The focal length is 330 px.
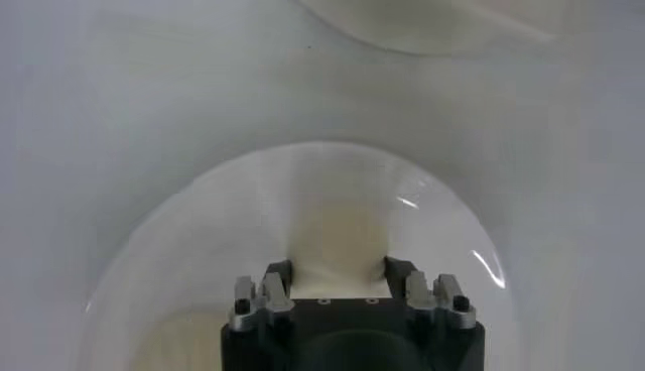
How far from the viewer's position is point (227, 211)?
0.22 meters

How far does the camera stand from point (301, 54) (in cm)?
24.7

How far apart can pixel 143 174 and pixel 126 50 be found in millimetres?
83

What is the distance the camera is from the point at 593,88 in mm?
310

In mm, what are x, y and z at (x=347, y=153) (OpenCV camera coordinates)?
(15, -26, 227)

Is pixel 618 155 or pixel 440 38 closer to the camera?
pixel 440 38

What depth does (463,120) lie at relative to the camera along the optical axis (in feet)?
0.92

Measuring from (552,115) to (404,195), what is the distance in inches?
6.85

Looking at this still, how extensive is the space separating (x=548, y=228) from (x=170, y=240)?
31.7 cm

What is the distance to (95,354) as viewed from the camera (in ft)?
0.66

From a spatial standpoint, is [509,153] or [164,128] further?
[509,153]

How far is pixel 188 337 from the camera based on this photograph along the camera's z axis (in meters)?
0.22

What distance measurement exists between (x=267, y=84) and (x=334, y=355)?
7.36 inches

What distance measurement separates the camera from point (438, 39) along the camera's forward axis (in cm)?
27.1

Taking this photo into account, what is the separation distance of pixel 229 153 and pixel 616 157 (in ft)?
1.18

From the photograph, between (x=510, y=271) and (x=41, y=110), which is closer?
(x=41, y=110)

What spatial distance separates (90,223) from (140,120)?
7.5cm

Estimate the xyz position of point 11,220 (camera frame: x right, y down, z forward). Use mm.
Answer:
(-196, 18, 206)

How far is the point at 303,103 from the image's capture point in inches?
9.74

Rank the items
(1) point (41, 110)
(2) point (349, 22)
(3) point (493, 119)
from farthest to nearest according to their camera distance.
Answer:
(3) point (493, 119), (2) point (349, 22), (1) point (41, 110)

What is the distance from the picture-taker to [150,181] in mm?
224

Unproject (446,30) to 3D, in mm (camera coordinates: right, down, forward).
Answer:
(101, -133, 273)

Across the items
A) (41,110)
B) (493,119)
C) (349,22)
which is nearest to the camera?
(41,110)
